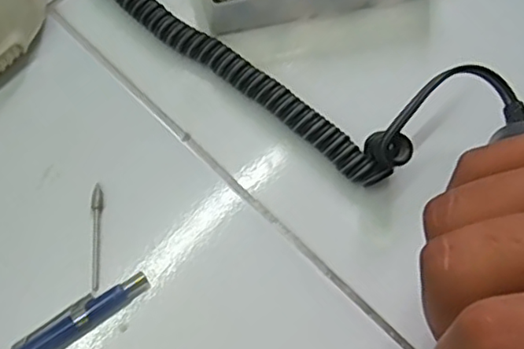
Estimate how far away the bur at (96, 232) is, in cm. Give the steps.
Endpoints: (97, 183), (97, 293)
Actual span ≈ 4.7 cm
Span in the image = 293 - 183 = 110 px
Focal length ≈ 590 px
Distance = focal length × actual span / span in the image = 590 × 4.7 / 110 = 25.2 cm
